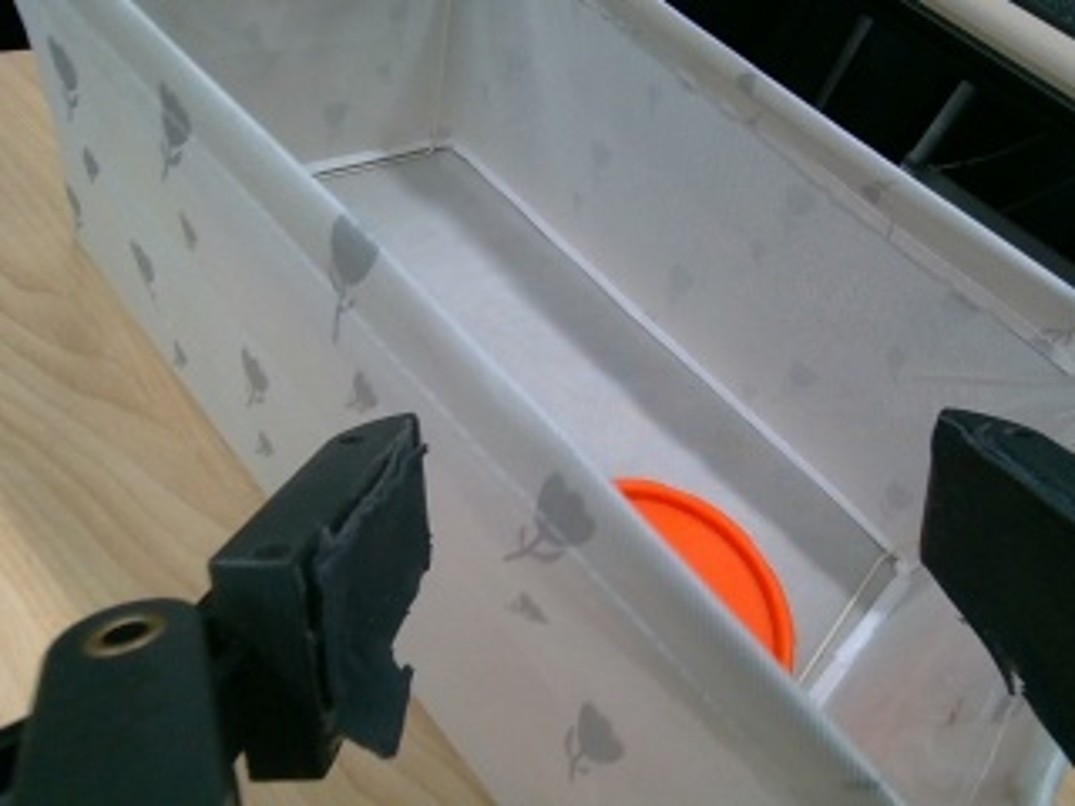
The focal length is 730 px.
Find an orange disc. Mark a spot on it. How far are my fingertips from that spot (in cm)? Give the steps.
Where the fingertips would meet: at (674, 445), depth ~ 11.2 cm
Orange disc: at (703, 535), depth ~ 39.7 cm
Ahead = object depth - fingertip depth = 39.7 - 11.2 = 28.5 cm
Right of the fingertips ~ 3.8 cm
Down from the fingertips ~ 6.6 cm
Distance = sqrt(ahead**2 + right**2 + down**2) = sqrt(28.5**2 + 3.8**2 + 6.6**2) = 29.5 cm
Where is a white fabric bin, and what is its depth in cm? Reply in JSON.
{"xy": [482, 213], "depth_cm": 52.8}
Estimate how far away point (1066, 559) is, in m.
0.07
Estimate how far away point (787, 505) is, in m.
0.45
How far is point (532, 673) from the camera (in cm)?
22.4
